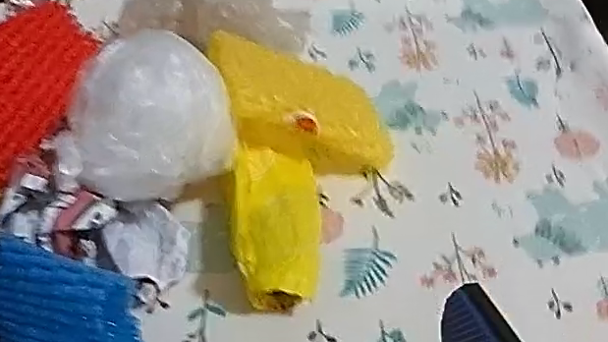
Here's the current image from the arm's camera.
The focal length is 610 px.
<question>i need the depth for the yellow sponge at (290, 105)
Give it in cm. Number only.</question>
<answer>22.6</answer>
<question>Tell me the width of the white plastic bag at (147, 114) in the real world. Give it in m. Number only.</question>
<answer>0.056</answer>
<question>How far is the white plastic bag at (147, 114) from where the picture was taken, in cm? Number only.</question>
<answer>19.9</answer>
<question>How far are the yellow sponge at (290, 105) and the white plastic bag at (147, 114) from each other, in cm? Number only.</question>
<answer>5.7</answer>
